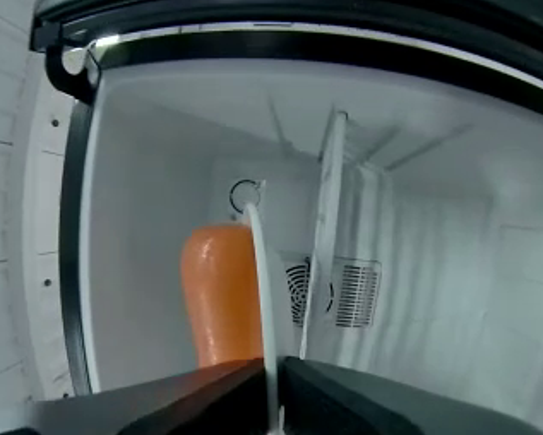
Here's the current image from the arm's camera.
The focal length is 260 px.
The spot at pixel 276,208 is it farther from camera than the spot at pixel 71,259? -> yes
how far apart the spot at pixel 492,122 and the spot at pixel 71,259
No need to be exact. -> Around 29 centimeters.
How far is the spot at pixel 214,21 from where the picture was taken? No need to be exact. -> It's 11 centimeters away.
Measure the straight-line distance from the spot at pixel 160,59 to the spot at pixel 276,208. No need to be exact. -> Best guess: 23 centimeters.
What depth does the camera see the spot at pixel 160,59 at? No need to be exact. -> The depth is 14 centimeters.
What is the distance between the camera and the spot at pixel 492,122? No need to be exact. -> I'd say 13 centimeters.
